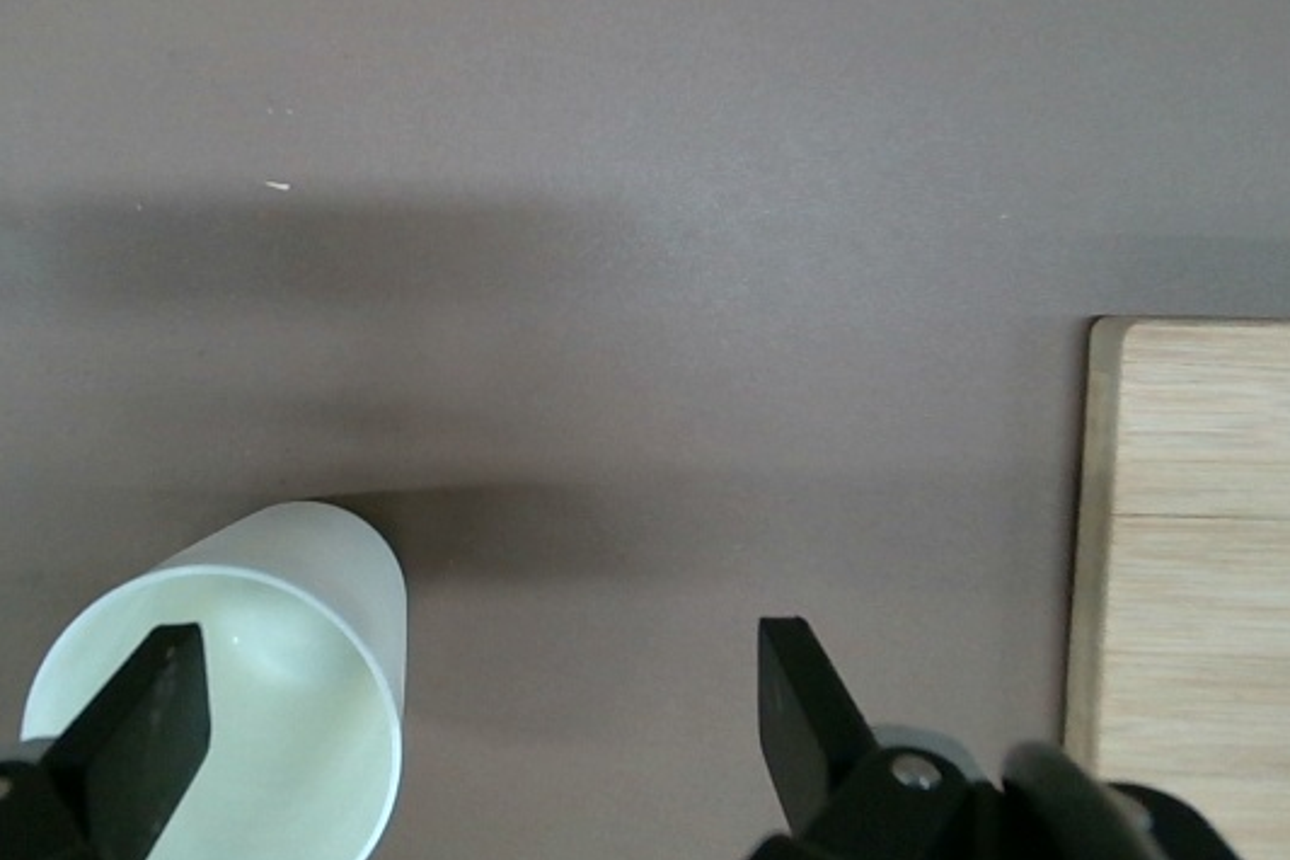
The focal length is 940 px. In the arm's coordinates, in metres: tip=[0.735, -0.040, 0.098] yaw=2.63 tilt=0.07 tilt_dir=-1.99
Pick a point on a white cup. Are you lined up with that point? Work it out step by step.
White cup: at (260, 783)
Spot straight below the gripper: (503, 487)
Offset right in the picture: about -0.060 m
Offset up in the picture: about -0.065 m
Picture right, in the arm's axes = (cos(yaw), sin(yaw)) = (cos(2.63), sin(2.63)) = (-0.872, 0.490)
Picture up, in the arm's axes = (-sin(yaw), cos(yaw)) = (-0.490, -0.872)
Move = offset right * picture right + offset up * picture up = -0.060 * (-0.872, 0.490) + (-0.065) * (-0.490, -0.872) = (0.084, 0.027) m
Goal = tip + move = (0.735, -0.040) + (0.084, 0.027) = (0.819, -0.013) m
Distance to move = sqrt(0.084^2 + 0.027^2) = 0.088 m
Lined up (within 0.02 m)? 0.088 >= 0.02, so no
